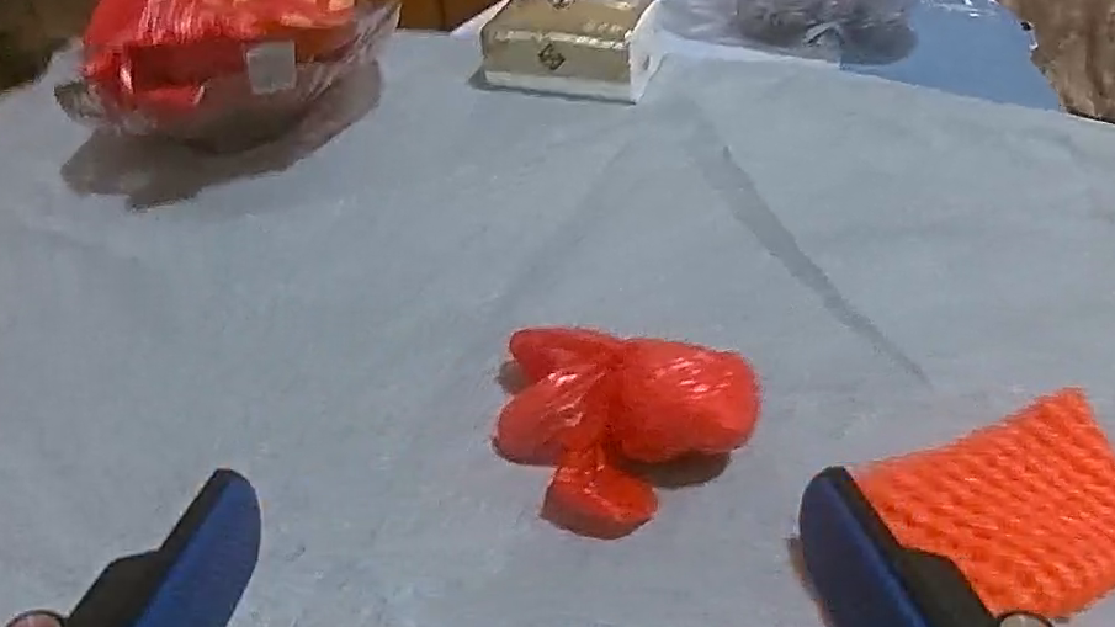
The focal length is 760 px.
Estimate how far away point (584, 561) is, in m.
0.226
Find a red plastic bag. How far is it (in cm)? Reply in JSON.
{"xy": [598, 407], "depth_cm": 24.8}
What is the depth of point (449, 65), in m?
0.608
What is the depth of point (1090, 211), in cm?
36.8
